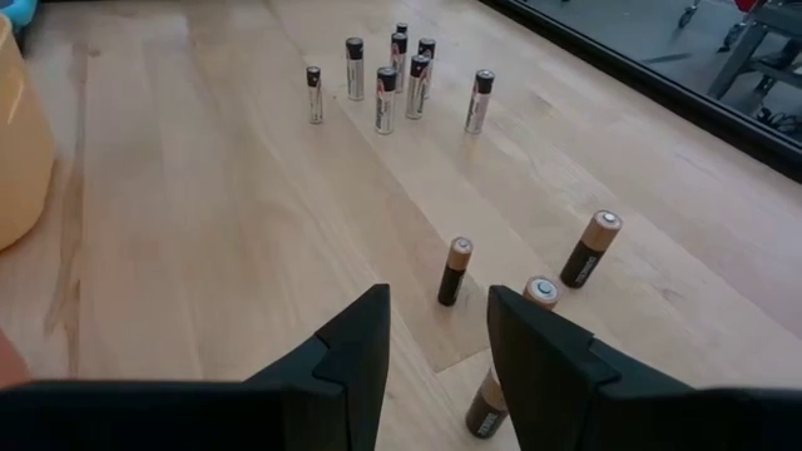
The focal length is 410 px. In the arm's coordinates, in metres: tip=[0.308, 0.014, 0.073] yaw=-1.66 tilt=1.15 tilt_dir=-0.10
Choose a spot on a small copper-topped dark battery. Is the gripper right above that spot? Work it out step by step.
Small copper-topped dark battery: at (605, 224)
Spot straight below the gripper: (426, 417)
Gap right in the image ≈ 0.085 m
Gap up in the image ≈ 0.073 m
Image right, in the arm's axes = (cos(yaw), sin(yaw)) = (cos(-1.66), sin(-1.66)) = (-0.089, -0.996)
Image up, in the arm's axes = (-sin(yaw), cos(yaw)) = (0.996, -0.089)
Move = gap right × image right + gap up × image up = 0.085 × (-0.089, -0.996) + 0.073 × (0.996, -0.089) = (0.065, -0.091) m
New position = tip + move = (0.308, 0.014) + (0.065, -0.091) = (0.373, -0.077) m
Distance to move = √(0.065² + (-0.091)²) = 0.112 m
Lined up (within 0.02 m)? 0.112 ≥ 0.02, so no
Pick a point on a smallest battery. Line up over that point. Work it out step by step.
Smallest battery: at (313, 70)
Spot straight below the gripper: (426, 417)
Gap right in the image ≈ -0.075 m
Gap up in the image ≈ 0.220 m
Image right, in the arm's axes = (cos(yaw), sin(yaw)) = (cos(-1.66), sin(-1.66)) = (-0.089, -0.996)
Image up, in the arm's axes = (-sin(yaw), cos(yaw)) = (0.996, -0.089)
Move = gap right × image right + gap up × image up = -0.075 × (-0.089, -0.996) + 0.220 × (0.996, -0.089) = (0.226, 0.055) m
New position = tip + move = (0.308, 0.014) + (0.226, 0.055) = (0.534, 0.069) m
Distance to move = √(0.226² + 0.055²) = 0.233 m
Lined up before moving (within 0.02 m)? 0.233 ≥ 0.02, so no
